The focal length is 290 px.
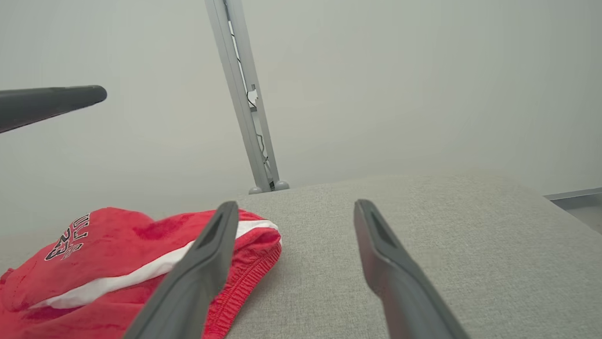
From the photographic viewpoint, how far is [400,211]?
0.365 meters

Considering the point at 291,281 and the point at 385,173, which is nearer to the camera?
the point at 291,281

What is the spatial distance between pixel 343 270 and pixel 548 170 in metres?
0.807

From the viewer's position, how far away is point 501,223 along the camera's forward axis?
31.9 centimetres

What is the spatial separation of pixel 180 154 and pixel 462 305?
678 millimetres

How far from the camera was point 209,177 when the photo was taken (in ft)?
2.493

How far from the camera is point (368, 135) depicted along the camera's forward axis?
28.71 inches

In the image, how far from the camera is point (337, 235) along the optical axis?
333mm

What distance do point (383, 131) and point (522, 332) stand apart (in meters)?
0.563

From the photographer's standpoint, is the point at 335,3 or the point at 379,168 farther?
the point at 379,168

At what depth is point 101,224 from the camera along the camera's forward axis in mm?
282

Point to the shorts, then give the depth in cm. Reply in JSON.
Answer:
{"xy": [113, 242], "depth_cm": 27.0}

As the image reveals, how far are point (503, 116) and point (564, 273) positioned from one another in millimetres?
581

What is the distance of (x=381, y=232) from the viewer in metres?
0.090

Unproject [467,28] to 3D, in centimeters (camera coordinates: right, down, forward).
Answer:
(36.5, -30.9, 62.0)

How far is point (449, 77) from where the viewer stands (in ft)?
2.185

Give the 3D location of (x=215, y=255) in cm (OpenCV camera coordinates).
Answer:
(-2.4, 2.4, 8.1)

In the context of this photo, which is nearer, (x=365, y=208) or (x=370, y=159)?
(x=365, y=208)
